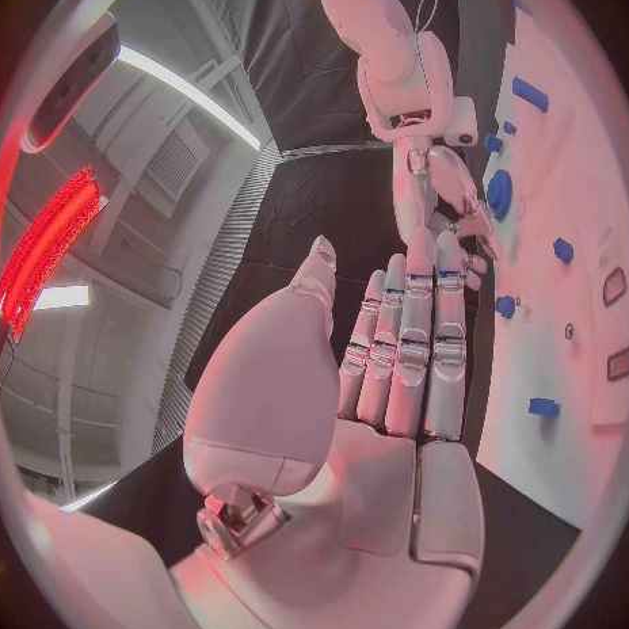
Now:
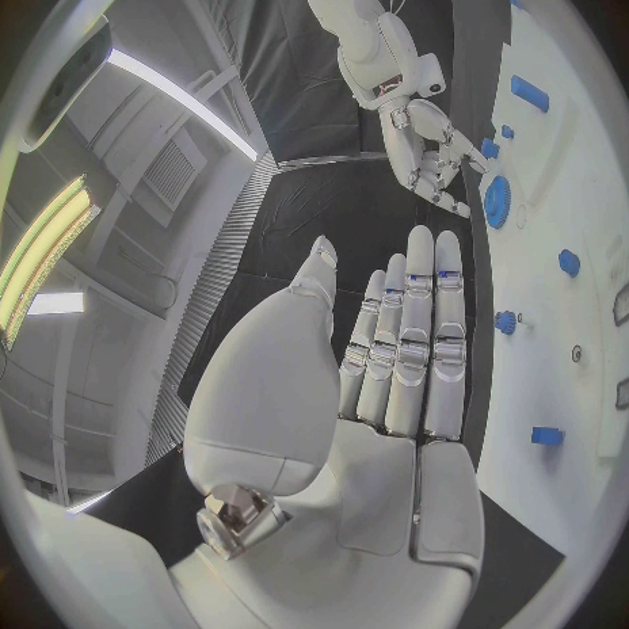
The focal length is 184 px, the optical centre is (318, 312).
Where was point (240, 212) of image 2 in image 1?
[244, 201]
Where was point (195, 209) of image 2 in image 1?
[199, 199]
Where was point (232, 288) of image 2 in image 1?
[237, 277]
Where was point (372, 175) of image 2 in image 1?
[376, 164]
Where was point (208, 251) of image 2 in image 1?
[212, 241]
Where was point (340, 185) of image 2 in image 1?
[345, 174]
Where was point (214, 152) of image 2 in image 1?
[217, 142]
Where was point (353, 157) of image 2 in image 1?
[357, 147]
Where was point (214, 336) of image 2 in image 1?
[220, 325]
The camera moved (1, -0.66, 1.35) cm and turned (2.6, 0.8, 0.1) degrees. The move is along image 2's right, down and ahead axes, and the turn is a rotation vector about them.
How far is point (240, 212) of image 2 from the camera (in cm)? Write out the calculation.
Match in image 1: (244, 201)
Lens distortion: too large to triangulate
Depth by eye: about 136.6 cm
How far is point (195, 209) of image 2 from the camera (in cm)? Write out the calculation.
Match in image 1: (199, 199)
Lens distortion: too large to triangulate
Depth by eye: about 160.3 cm
